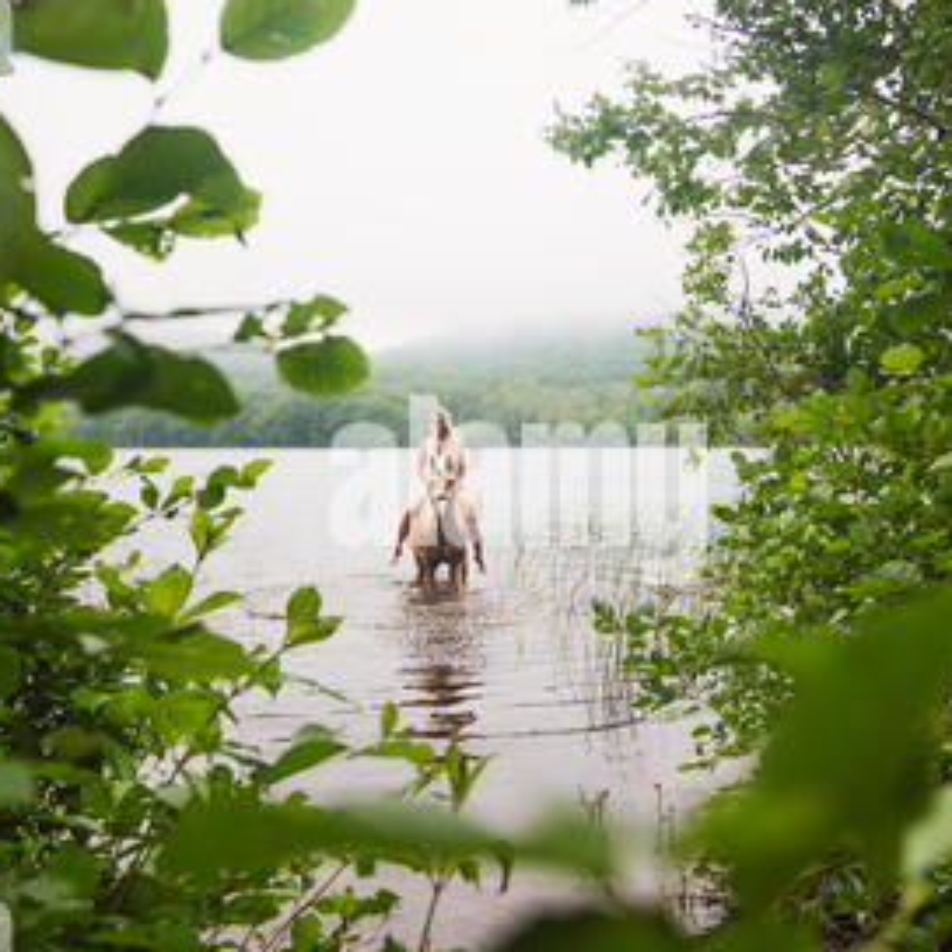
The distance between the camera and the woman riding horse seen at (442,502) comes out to 4.80m.
